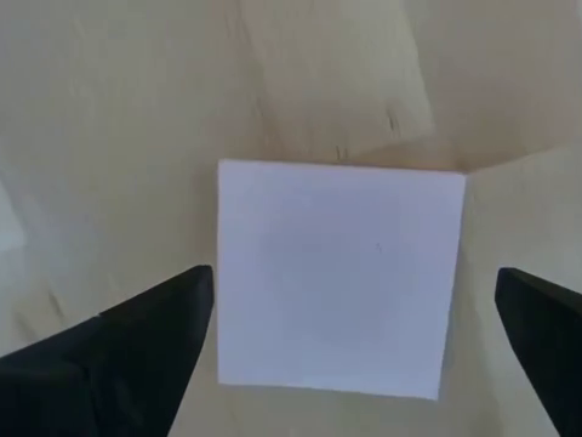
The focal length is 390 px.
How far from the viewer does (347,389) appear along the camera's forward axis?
134 millimetres

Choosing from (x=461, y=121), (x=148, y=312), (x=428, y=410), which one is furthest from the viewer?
(x=428, y=410)

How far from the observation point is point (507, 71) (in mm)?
113

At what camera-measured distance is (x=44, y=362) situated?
59mm

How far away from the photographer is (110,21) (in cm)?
12.3

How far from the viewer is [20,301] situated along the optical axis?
0.147 m

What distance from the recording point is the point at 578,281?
0.401ft

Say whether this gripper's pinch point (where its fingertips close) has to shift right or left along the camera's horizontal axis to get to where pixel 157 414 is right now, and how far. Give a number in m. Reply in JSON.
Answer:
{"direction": "left", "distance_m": 0.045}

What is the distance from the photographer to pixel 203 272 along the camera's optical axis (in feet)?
0.334

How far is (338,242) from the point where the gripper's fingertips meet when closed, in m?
0.020

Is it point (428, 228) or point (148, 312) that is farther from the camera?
point (428, 228)

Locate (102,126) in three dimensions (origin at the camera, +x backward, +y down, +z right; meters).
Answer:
(-0.130, -0.029, -0.060)

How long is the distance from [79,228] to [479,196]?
133 millimetres

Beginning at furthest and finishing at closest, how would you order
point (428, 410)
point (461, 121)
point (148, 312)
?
point (428, 410) → point (461, 121) → point (148, 312)

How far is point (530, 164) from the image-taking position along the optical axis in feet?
0.384

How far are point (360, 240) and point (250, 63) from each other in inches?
2.53

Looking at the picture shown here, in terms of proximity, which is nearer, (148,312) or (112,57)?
(148,312)

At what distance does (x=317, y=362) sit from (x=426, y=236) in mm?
56

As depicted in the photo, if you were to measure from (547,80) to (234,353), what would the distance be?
0.133 m

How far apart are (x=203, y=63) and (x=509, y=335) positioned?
11.7 centimetres

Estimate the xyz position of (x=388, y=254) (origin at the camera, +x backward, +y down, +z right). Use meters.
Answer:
(-0.123, 0.011, 0.031)

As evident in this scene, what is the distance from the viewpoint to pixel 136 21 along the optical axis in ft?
0.402

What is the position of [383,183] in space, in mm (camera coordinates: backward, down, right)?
(-119, -11, 29)

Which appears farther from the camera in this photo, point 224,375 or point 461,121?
point 224,375

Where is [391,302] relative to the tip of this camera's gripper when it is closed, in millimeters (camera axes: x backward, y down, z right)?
(-18, 9, 14)

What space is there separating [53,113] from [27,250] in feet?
0.160

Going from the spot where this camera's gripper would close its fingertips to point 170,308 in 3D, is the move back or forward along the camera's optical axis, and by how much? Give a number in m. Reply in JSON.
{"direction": "back", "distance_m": 0.025}
